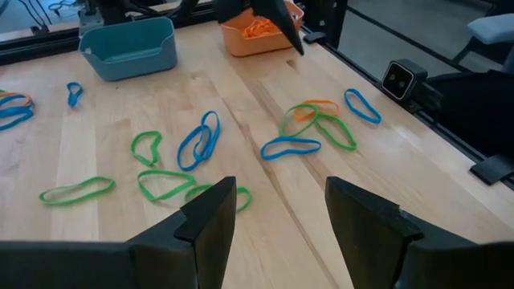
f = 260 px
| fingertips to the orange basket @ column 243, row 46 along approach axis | 16.2 inches |
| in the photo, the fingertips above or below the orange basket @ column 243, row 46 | below |
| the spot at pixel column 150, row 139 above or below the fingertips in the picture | above |
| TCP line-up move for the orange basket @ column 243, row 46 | 1.6 inches to the left / 2.6 inches up |
